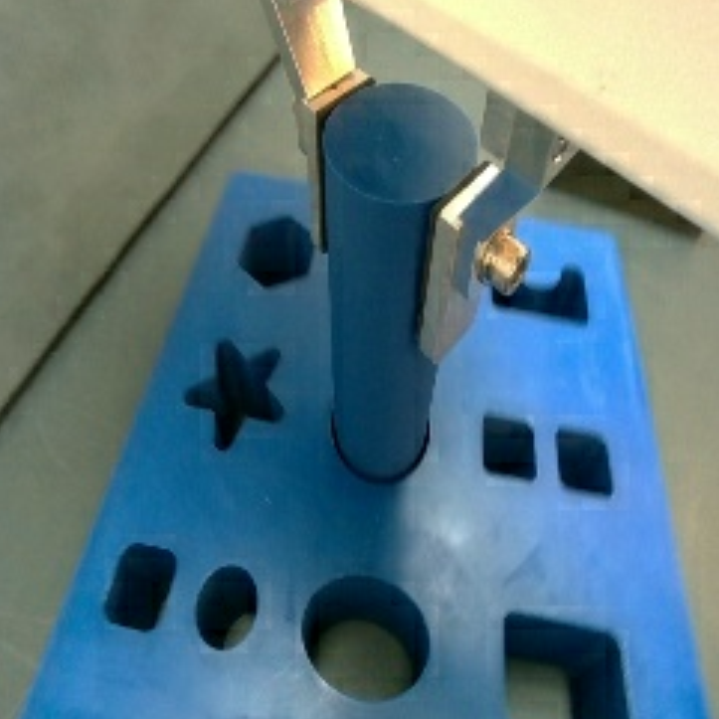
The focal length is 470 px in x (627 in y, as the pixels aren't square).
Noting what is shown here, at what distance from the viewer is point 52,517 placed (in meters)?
0.23

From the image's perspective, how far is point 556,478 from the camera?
19.6 centimetres

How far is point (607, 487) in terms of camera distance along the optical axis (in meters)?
0.20

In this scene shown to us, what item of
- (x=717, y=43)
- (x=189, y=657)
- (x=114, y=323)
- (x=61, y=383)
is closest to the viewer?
(x=717, y=43)

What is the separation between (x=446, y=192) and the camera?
113 millimetres

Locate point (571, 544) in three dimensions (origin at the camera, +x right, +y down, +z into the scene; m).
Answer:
(0.084, 0.055, 0.183)

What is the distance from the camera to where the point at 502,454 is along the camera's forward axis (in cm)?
22.4

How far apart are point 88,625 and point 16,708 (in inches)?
2.71

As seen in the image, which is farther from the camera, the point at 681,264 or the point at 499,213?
the point at 681,264

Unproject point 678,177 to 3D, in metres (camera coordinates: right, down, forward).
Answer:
(0.042, -0.018, 0.061)

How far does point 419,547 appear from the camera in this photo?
0.18 m

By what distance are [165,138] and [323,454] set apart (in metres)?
0.25

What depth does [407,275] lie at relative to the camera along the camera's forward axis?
126 mm

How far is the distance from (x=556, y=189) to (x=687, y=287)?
10.7cm

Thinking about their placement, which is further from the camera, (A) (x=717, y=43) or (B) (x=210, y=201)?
(B) (x=210, y=201)

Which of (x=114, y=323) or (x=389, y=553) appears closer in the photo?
(x=389, y=553)

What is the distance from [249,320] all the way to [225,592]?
9.6 cm

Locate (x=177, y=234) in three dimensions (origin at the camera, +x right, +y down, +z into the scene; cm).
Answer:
(-13.0, -6.7, 33.3)

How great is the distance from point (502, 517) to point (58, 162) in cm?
30.4

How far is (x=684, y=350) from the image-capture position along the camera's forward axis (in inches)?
11.66

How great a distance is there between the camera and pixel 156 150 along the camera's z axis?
0.34 meters

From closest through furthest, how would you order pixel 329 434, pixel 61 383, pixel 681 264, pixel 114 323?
1. pixel 329 434
2. pixel 61 383
3. pixel 114 323
4. pixel 681 264

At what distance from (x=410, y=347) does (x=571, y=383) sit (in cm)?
11.3
